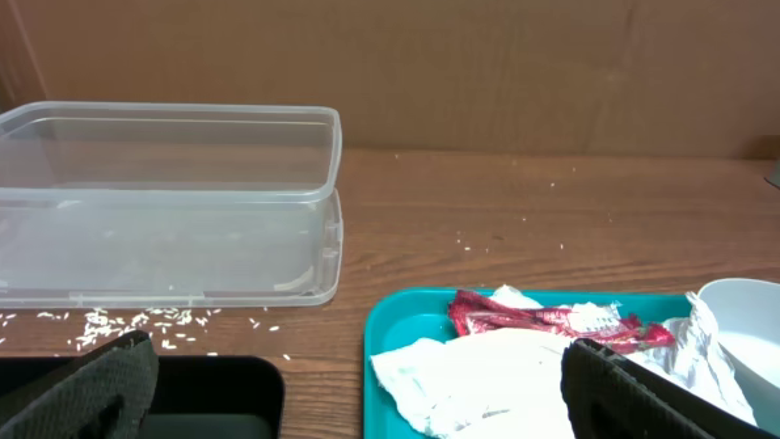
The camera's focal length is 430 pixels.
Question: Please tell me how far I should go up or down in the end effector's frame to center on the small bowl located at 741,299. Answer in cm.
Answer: 13 down

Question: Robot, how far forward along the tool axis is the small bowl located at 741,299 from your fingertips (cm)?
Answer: 18

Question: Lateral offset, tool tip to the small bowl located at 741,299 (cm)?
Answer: 28 right

